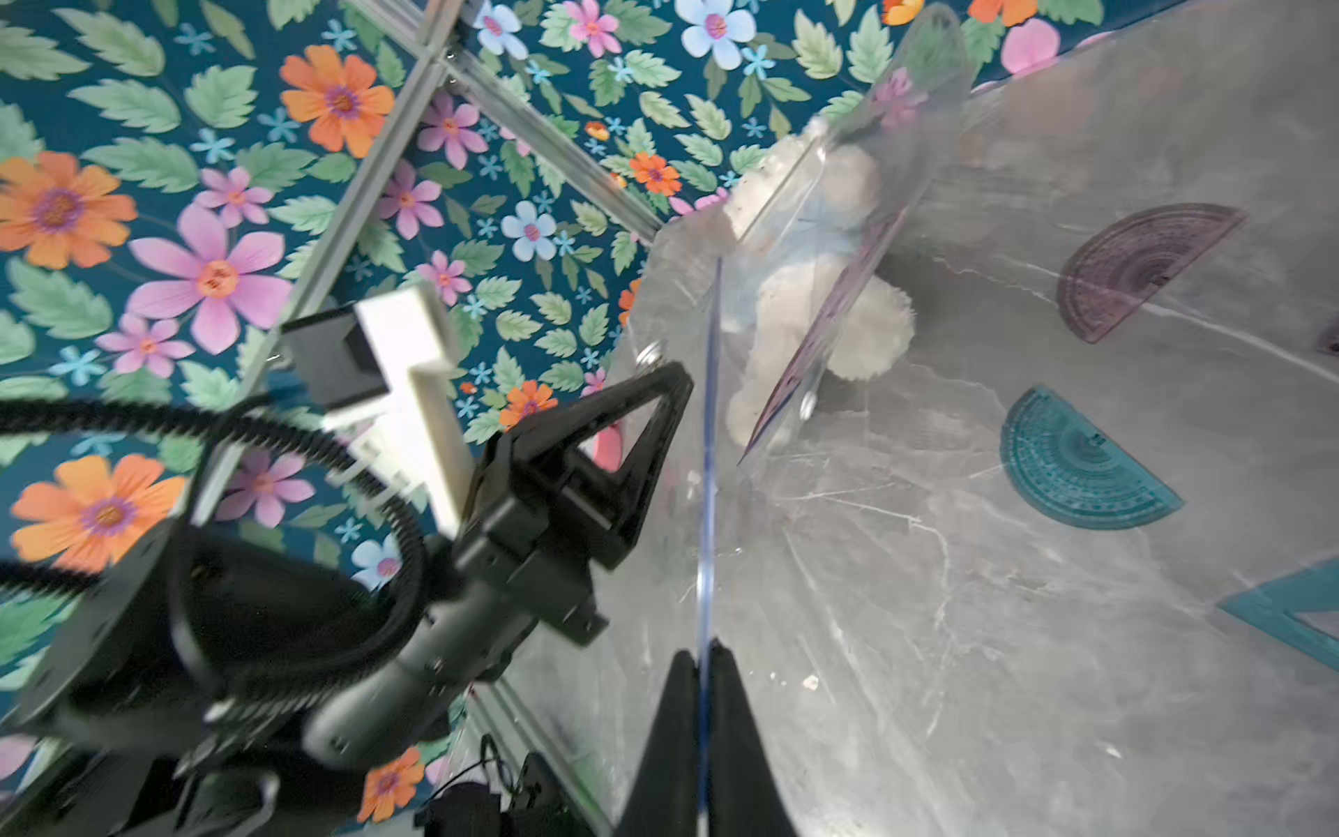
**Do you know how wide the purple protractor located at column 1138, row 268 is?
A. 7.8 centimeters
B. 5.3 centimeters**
B. 5.3 centimeters

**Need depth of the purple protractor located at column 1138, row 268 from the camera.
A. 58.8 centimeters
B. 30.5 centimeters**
B. 30.5 centimeters

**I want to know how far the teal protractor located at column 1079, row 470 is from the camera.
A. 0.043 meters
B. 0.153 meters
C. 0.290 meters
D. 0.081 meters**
C. 0.290 meters

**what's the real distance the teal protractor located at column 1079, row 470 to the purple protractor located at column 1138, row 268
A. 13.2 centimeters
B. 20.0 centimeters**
A. 13.2 centimeters

